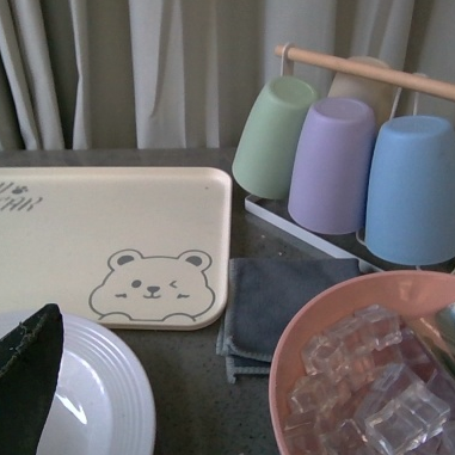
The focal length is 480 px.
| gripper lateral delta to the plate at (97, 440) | Left 8.9cm |
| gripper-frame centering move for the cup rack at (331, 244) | Right 9.9cm, down 19.1cm |
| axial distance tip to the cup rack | 31.4cm |
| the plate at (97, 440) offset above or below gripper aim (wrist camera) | Down 21.1cm |
